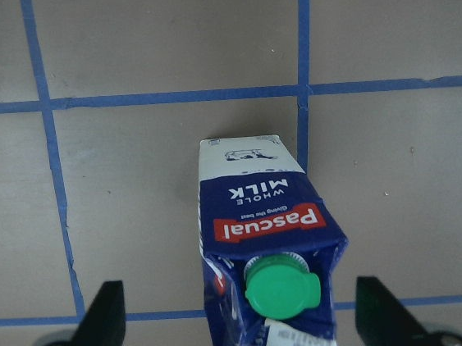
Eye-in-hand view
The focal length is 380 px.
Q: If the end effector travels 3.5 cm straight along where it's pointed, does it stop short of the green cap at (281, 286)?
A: nope
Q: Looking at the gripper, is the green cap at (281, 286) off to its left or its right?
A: Right for the green cap at (281, 286).
